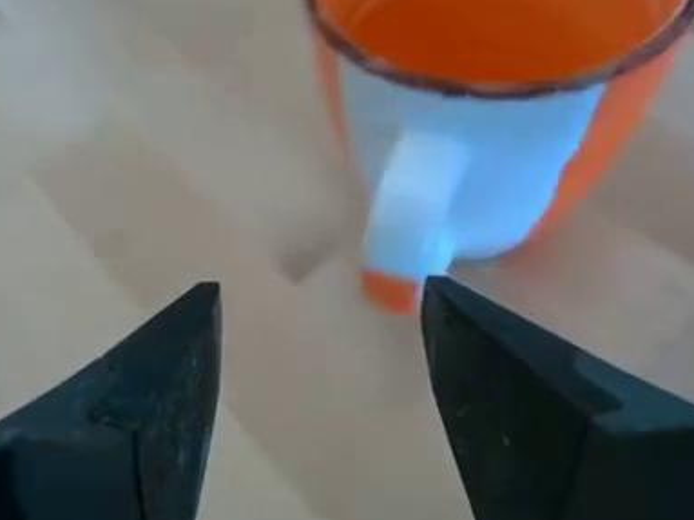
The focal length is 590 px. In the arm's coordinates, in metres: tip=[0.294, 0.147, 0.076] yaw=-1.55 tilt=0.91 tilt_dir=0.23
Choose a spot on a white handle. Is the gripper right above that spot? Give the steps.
White handle: pixel (406, 245)
Spot straight below the gripper: (376, 408)
Offset right in the picture ≈ 0.015 m
Offset up in the picture ≈ 0.022 m
Picture right, in the arm's axes = (cos(yaw), sin(yaw)) = (cos(-1.55), sin(-1.55)) = (0.021, -1.000)
Picture up, in the arm's axes = (-sin(yaw), cos(yaw)) = (1.000, 0.021)
Move = offset right * picture right + offset up * picture up = 0.015 * (0.021, -1.000) + 0.022 * (1.000, 0.021) = (0.022, -0.015) m
Goal = tip + move = (0.294, 0.147) + (0.022, -0.015) = (0.316, 0.132) m
Distance to move = sqrt(0.022^2 + (-0.015)^2) = 0.027 m
Lined up (within 0.02 m)? 0.027 >= 0.02, so no
